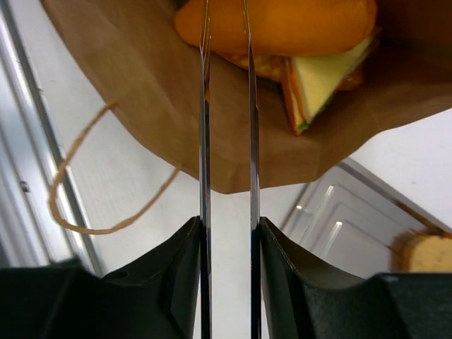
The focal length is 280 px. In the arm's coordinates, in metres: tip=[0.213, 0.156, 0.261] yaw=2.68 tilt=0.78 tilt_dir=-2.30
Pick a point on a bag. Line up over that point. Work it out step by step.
Bag: pixel (124, 44)
Where the gripper would land: (185, 164)
Gap right in the image ≈ -0.061 m
Gap up in the image ≈ 0.116 m
Image right, in the arm's axes = (cos(yaw), sin(yaw)) = (cos(2.68), sin(2.68)) = (-0.895, 0.445)
Image up, in the arm's axes = (-sin(yaw), cos(yaw)) = (-0.445, -0.895)
Move = gap right * image right + gap up * image up = -0.061 * (-0.895, 0.445) + 0.116 * (-0.445, -0.895) = (0.003, -0.131) m
Target = tip + move = (0.213, 0.156) + (0.003, -0.131) = (0.216, 0.025) m
Distance to move = sqrt(0.003^2 + (-0.131)^2) = 0.131 m
Lined up already (within 0.02 m)? 0.131 >= 0.02, so no
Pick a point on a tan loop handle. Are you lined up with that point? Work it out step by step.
Tan loop handle: pixel (128, 222)
Where the gripper would land: (185, 164)
Gap right in the image ≈ -0.080 m
Gap up in the image ≈ -0.077 m
Image right, in the arm's axes = (cos(yaw), sin(yaw)) = (cos(2.68), sin(2.68)) = (-0.895, 0.445)
Image up, in the arm's axes = (-sin(yaw), cos(yaw)) = (-0.445, -0.895)
Move = gap right * image right + gap up * image up = -0.080 * (-0.895, 0.445) + (-0.077) * (-0.445, -0.895) = (0.106, 0.033) m
Target = tip + move = (0.213, 0.156) + (0.106, 0.033) = (0.319, 0.189) m
Distance to move = sqrt(0.106^2 + 0.033^2) = 0.111 m
Lined up (within 0.02 m)? 0.111 >= 0.02, so no
